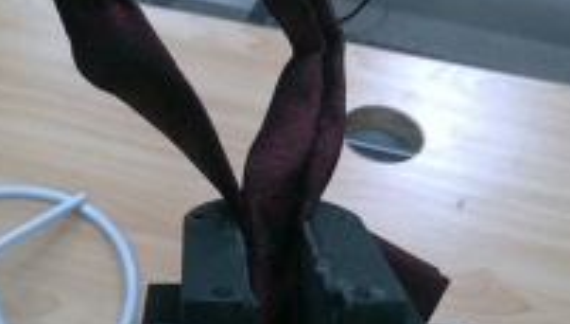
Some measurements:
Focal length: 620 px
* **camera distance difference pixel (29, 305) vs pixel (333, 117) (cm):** 16
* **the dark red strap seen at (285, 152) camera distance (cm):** 10
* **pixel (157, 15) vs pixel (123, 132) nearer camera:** pixel (123, 132)
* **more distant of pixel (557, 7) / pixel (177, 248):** pixel (557, 7)
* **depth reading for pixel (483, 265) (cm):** 31
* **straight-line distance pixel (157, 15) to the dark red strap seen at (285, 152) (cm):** 37
